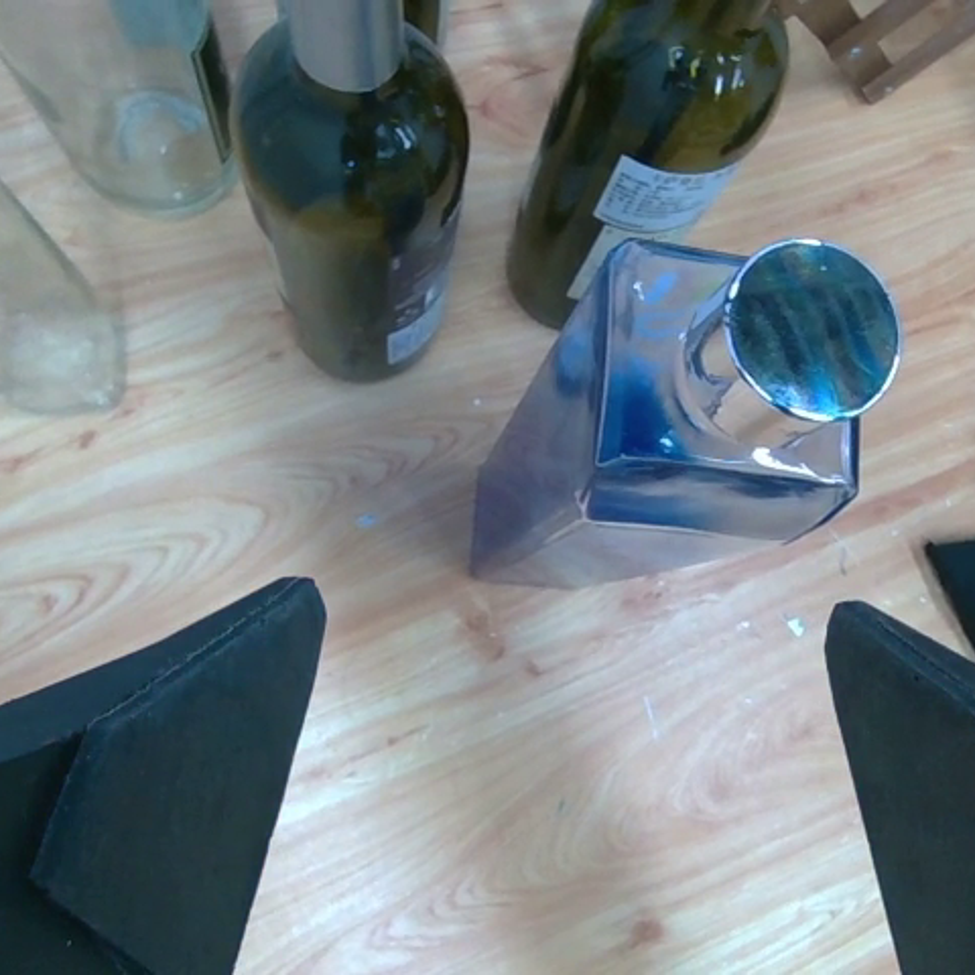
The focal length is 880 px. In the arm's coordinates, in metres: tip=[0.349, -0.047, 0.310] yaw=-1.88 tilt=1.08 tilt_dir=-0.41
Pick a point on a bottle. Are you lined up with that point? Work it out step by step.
Bottle: pixel (346, 116)
Going straight down, the gripper lands at: (463, 649)
Error right in the image ≈ -0.052 m
Error up in the image ≈ 0.140 m
Image right, in the arm's axes = (cos(yaw), sin(yaw)) = (cos(-1.88), sin(-1.88)) = (-0.304, -0.953)
Image up, in the arm's axes = (-sin(yaw), cos(yaw)) = (0.953, -0.304)
Move = error right × image right + error up × image up = -0.052 × (-0.304, -0.953) + 0.140 × (0.953, -0.304) = (0.149, 0.007) m
New position = tip + move = (0.349, -0.047) + (0.149, 0.007) = (0.498, -0.040) m
Distance to move = √(0.149² + 0.007²) = 0.149 m
Lined up (within 0.02 m)? 0.149 ≥ 0.02, so no
